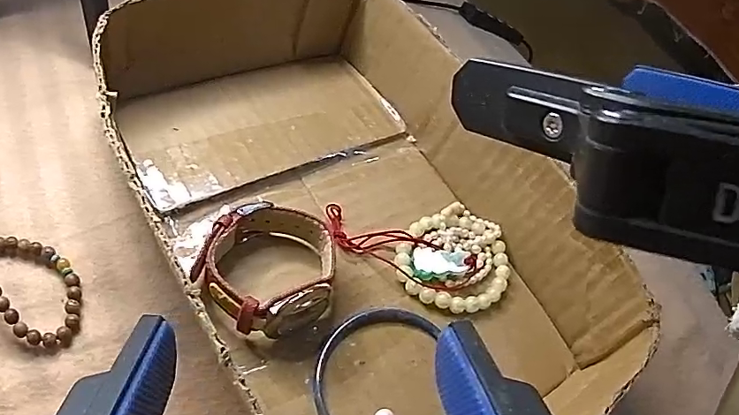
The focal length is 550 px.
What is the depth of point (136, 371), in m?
0.10
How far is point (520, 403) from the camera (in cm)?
8.6
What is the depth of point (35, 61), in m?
0.30
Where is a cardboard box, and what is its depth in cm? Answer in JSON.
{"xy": [307, 94], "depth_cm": 31.6}
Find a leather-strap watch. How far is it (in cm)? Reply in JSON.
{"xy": [301, 305], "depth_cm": 20.9}
